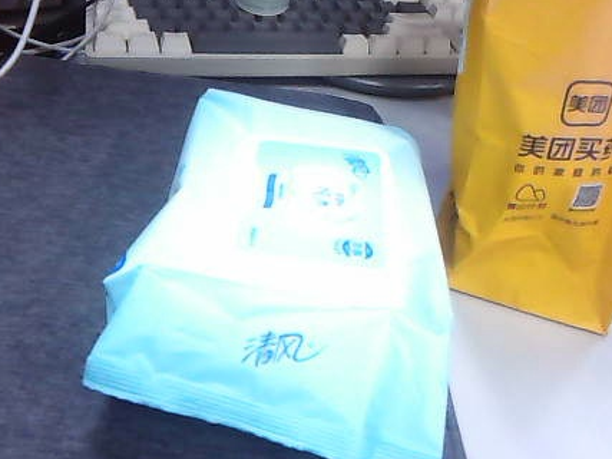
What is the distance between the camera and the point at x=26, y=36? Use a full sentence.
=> Measured from the camera, the point at x=26, y=36 is 14.5 in away.
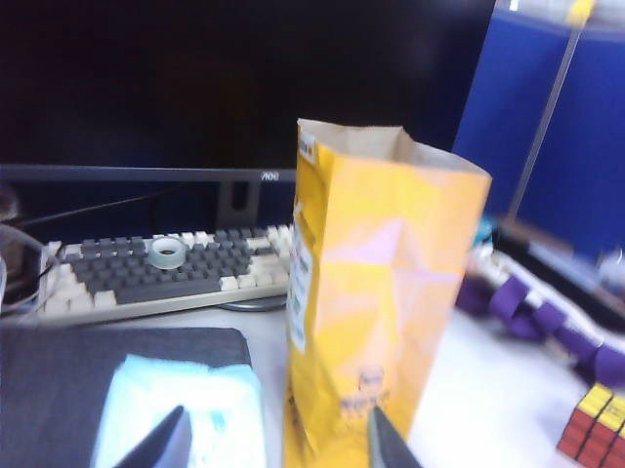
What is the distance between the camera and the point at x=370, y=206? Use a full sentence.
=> Measured from the camera, the point at x=370, y=206 is 11.2 in away.
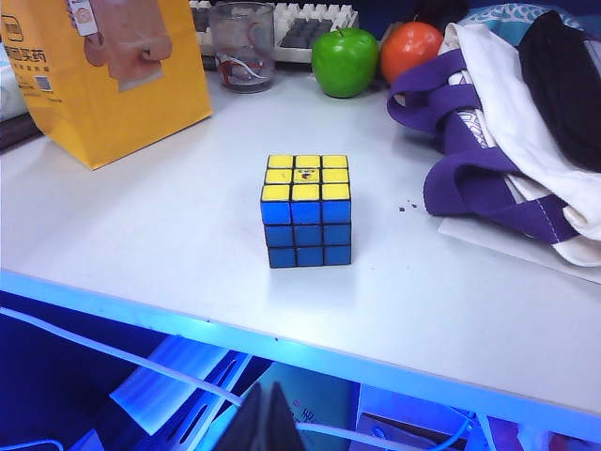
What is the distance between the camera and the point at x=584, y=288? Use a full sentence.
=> Measured from the camera, the point at x=584, y=288 is 10.9 in away.
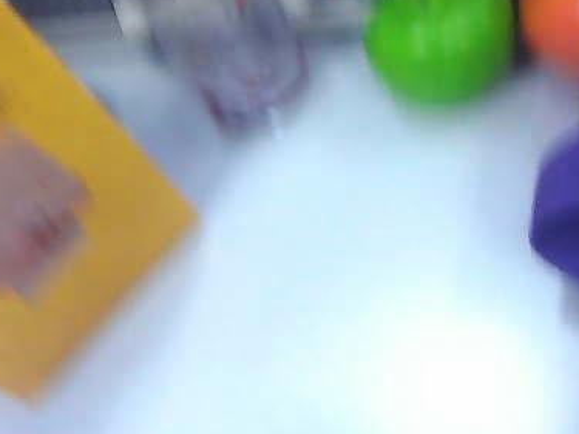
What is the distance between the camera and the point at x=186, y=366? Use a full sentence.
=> Measured from the camera, the point at x=186, y=366 is 14.8 in away.
